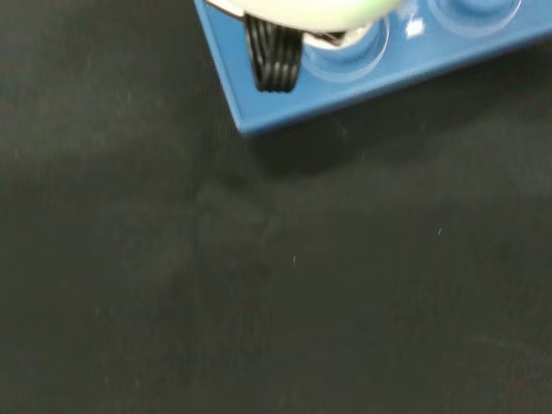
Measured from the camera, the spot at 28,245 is 25.5 centimetres away.
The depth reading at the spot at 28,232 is 25.8 centimetres.
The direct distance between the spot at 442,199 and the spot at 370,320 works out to 6.3 centimetres.
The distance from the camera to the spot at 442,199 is 23.5 centimetres.
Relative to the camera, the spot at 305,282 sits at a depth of 22.9 centimetres.
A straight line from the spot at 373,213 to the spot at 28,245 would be 16.5 centimetres long.
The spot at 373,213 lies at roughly 23.7 centimetres from the camera.
